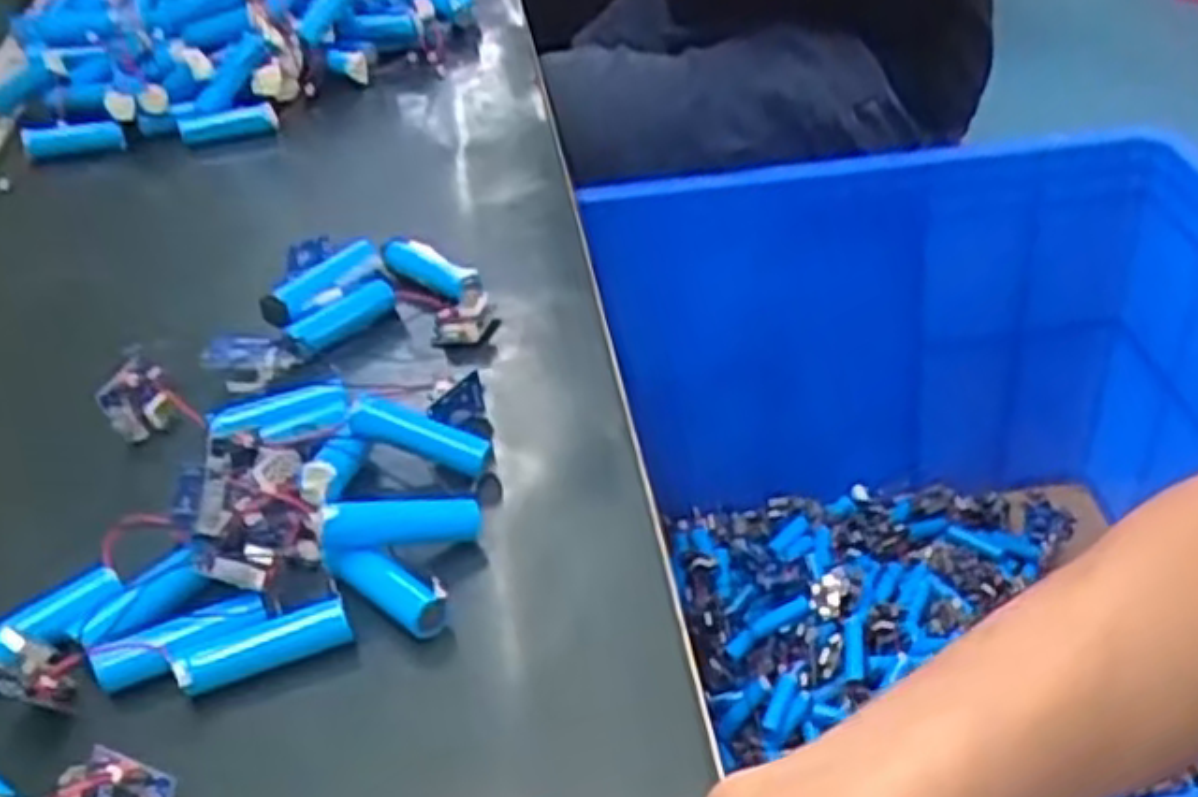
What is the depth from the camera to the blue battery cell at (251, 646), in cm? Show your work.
Edges: (173, 676), (347, 617)
Real size across the line of sight ≈ 5.5 cm
Size in the image = √((347 - 173)² + (676 - 617)²) = 184 px
Focal length ≈ 1180 px
Depth = focal length · real size / size in the image = 1180 · 5.5 / 184 = 35.3 cm
